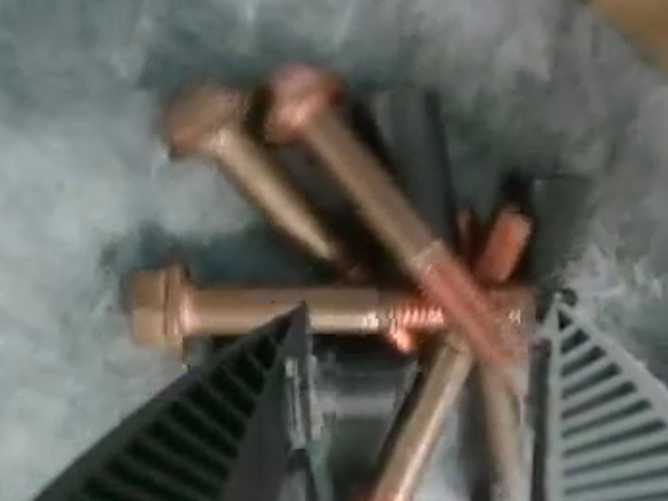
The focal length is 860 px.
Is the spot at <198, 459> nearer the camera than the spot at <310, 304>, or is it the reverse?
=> the spot at <198, 459>
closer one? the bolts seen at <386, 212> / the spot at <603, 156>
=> the bolts seen at <386, 212>
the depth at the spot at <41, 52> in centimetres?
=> 15.0 centimetres
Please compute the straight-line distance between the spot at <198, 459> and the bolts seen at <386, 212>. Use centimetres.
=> 6.9 centimetres
